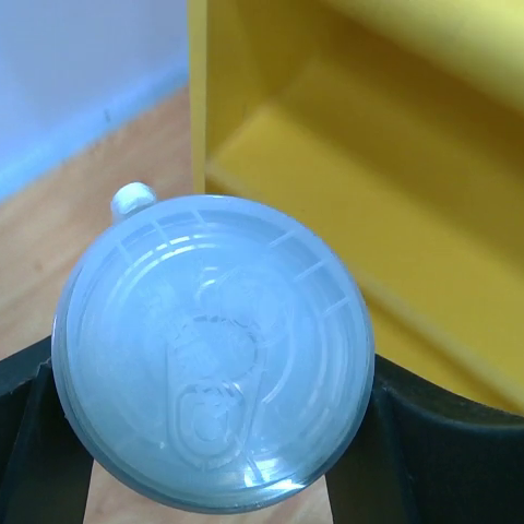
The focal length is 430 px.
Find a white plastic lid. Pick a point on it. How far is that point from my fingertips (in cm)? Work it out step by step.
Where the fingertips would meet: at (213, 319), depth ≈ 14.9 cm
White plastic lid: at (214, 338), depth ≈ 8.6 cm
Ahead = object depth − fingertip depth = 8.6 − 14.9 = -6.3 cm
Right of the fingertips ≈ 0.1 cm
Down from the fingertips ≈ -0.4 cm
Total distance = √(ahead² + right² + down²) = √((-6.3)² + 0.1² + (-0.4)²) = 6.3 cm
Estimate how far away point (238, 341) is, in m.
0.087
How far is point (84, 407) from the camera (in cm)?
8.2
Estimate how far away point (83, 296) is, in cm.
8.8
